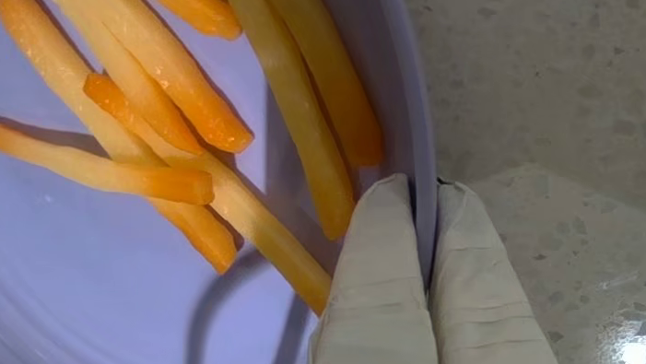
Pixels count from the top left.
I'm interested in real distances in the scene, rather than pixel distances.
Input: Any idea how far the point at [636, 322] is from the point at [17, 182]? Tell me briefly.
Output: roughly 19.5 centimetres
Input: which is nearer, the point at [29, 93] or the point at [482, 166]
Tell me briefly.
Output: The point at [482, 166], it seems.
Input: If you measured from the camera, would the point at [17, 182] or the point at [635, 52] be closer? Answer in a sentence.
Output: The point at [635, 52] is nearer.
